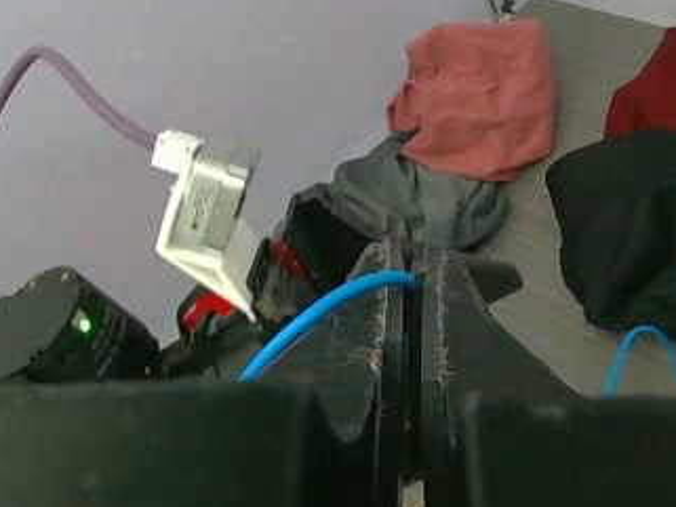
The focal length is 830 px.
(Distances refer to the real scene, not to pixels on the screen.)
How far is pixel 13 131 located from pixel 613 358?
1.969 ft

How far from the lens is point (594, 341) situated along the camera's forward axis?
2.396ft

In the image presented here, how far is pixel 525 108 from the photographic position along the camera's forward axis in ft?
2.856

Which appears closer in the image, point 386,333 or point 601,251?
point 386,333

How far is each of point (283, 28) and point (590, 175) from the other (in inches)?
15.78

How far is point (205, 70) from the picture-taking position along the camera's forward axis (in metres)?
0.912

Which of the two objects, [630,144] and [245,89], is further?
[245,89]

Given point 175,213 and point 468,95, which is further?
point 468,95

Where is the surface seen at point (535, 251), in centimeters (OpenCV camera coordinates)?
(19.9, -0.2, 81.6)

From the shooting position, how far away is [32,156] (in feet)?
2.769

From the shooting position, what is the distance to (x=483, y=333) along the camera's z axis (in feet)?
0.321

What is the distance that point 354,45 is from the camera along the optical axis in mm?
1014

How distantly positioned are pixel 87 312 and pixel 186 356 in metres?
0.059

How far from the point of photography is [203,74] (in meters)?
0.912

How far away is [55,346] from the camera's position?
35.6cm

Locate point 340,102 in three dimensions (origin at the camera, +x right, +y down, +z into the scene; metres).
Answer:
(0.004, -0.193, 1.039)

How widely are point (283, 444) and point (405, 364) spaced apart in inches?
2.17
